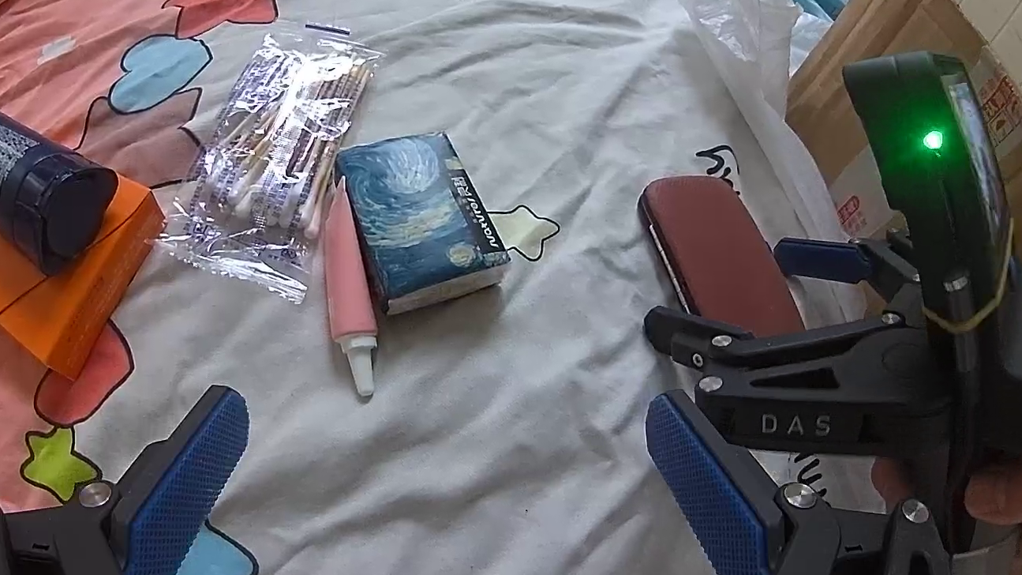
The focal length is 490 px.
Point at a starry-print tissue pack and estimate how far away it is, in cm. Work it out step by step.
Position in the image: (432, 245)
Endpoints: (359, 235), (480, 199)
Size in the image = sqrt((480 - 359)**2 + (235 - 199)**2) = 126 px
Real size ~ 4.5 cm
Distance from the camera = focal length * real size / size in the image = 490 * 4.5 / 126 = 17.5 cm
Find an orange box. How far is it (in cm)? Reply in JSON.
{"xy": [54, 317], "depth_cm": 12.7}
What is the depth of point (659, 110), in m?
0.245
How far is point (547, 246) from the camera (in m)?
0.193
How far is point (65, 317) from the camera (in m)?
0.129
